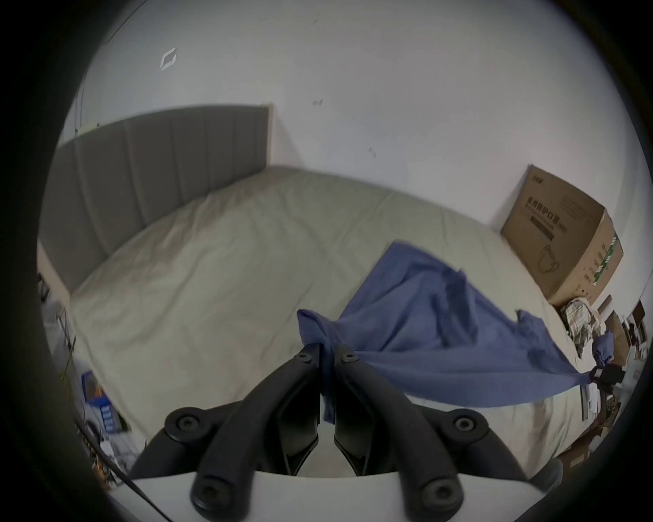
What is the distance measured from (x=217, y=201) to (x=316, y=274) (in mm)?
445

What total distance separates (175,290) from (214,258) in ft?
0.342

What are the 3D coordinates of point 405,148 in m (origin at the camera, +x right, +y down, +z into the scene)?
(0.396, -0.571, 0.810)

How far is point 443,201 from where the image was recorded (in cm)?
90.5

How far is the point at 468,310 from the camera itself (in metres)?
0.305

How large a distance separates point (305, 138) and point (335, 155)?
0.620ft

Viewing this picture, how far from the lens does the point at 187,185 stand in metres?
0.513

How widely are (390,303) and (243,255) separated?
0.975 ft

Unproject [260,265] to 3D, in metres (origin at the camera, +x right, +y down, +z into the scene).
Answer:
(-0.128, 0.008, 0.357)

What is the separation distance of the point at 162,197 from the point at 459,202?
1327 mm

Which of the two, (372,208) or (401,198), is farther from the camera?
(401,198)

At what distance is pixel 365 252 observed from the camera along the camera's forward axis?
0.441 meters

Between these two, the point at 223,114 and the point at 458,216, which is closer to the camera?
the point at 223,114

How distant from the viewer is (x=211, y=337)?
22.9cm

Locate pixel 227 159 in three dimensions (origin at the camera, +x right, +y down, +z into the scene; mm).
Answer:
(-416, -425, 660)

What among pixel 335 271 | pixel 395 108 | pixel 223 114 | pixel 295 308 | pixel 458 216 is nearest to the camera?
pixel 295 308

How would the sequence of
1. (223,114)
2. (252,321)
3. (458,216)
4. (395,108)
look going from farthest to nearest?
(458,216), (395,108), (223,114), (252,321)

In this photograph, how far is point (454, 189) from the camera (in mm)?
848

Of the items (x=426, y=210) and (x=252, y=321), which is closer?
(x=252, y=321)

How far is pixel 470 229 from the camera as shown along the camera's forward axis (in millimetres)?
734

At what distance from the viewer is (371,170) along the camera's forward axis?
0.931 m

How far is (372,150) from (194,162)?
81.0 cm

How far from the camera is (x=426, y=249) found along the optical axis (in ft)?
1.651
